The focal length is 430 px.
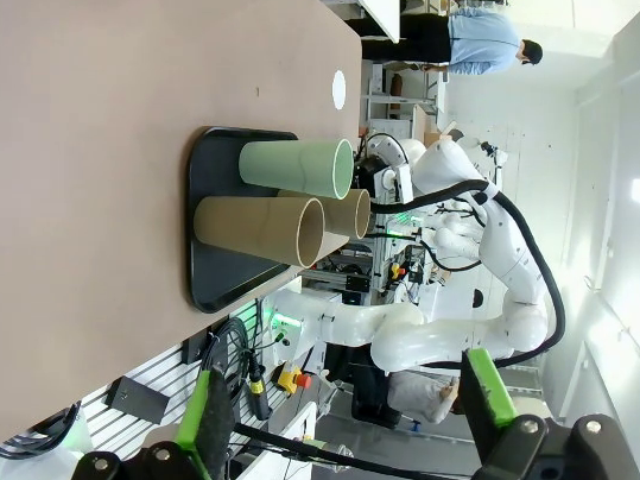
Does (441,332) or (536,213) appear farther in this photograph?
(536,213)

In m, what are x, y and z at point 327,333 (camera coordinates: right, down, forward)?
(0.019, 0.242, 1.099)

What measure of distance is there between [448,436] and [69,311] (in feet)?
14.654

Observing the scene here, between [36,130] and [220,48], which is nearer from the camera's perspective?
[36,130]

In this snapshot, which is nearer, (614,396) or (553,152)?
(614,396)

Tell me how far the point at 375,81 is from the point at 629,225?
2.771 m

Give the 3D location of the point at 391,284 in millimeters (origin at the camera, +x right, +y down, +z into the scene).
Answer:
(452, 282, 2691)

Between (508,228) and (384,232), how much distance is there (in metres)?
1.674

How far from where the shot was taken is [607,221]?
3666mm

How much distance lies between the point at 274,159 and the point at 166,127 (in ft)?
0.587

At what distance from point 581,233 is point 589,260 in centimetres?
39.3

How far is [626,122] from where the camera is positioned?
328.1 cm

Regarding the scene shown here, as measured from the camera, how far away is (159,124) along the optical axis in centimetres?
46.9

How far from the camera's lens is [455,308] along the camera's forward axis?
2643 millimetres

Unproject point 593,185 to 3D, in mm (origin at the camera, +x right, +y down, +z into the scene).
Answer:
(2976, -589, 4004)

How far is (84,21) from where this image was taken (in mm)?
336

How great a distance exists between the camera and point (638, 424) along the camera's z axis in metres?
2.499

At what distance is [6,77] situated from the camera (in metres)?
0.273

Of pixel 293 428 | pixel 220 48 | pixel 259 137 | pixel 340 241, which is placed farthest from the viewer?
pixel 293 428

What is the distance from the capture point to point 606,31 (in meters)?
3.777

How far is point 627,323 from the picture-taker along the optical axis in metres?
3.041

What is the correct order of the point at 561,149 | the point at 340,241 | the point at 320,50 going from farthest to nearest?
the point at 561,149
the point at 340,241
the point at 320,50

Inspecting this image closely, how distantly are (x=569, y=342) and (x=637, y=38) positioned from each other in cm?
333.6
